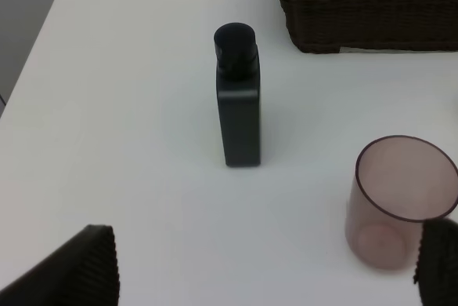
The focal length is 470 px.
Relative to the end effector, the pump bottle located at 236,106 falls on the left.
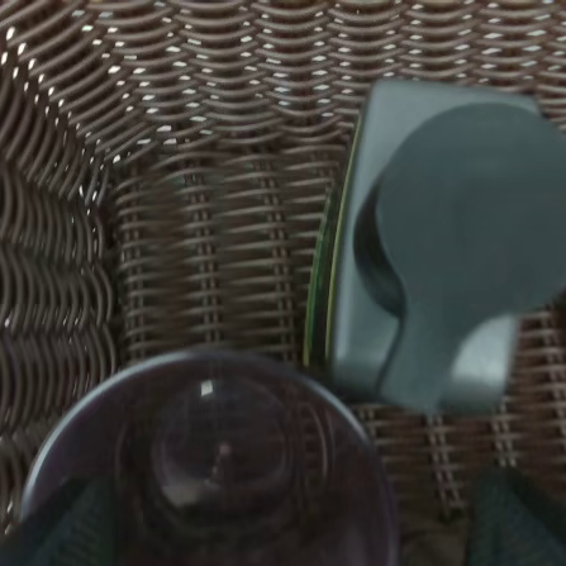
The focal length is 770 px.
Relative to the end effector, the dark green pump bottle located at 453,252 falls on the right.
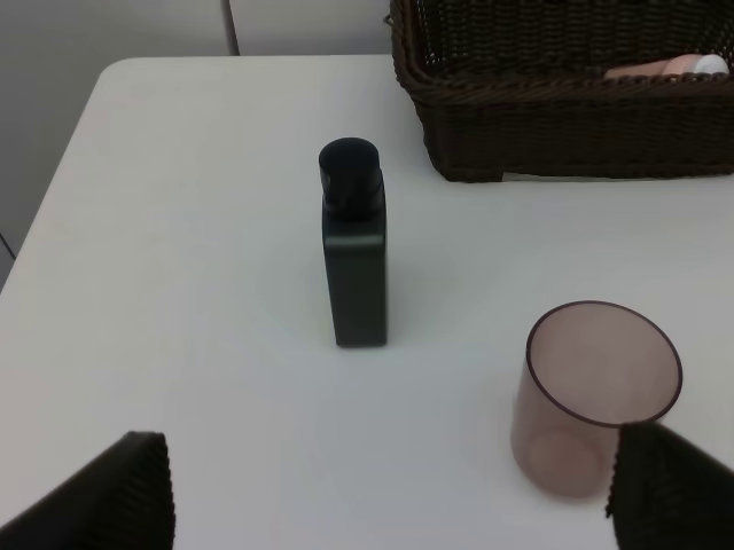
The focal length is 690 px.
Relative to the end effector, the pump bottle located at 353,245 falls on the left.
